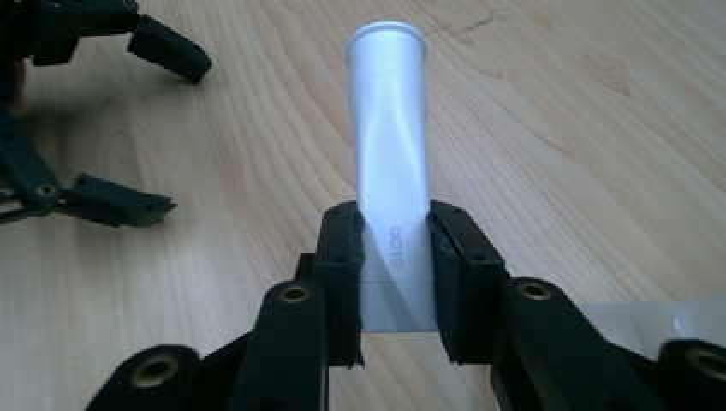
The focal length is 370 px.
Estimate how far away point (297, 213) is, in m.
0.190
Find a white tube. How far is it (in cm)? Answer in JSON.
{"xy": [386, 47], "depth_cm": 12.0}
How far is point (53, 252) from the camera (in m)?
0.180
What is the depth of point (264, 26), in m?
0.253
